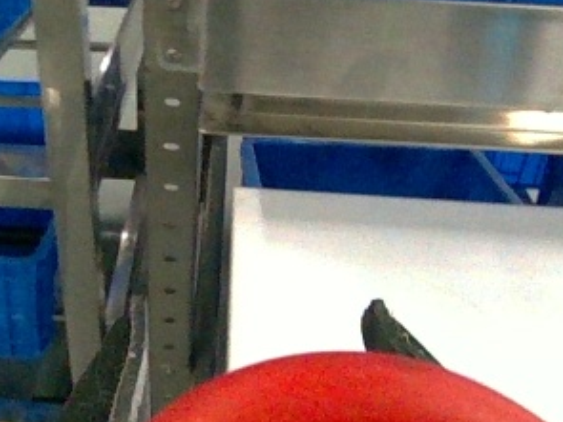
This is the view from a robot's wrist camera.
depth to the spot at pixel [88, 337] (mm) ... 826
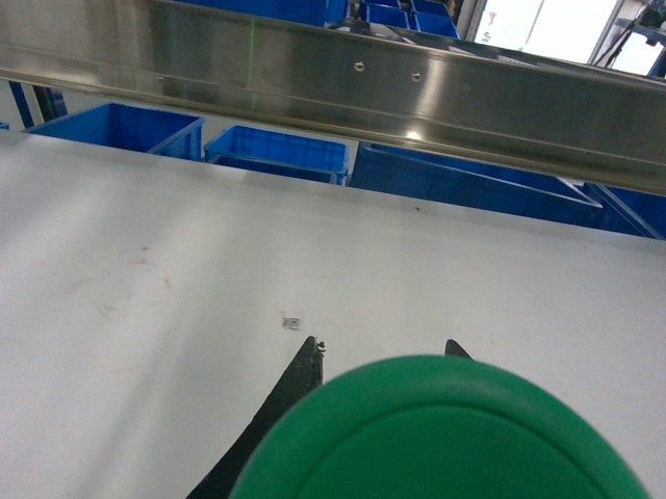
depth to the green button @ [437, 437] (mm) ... 66
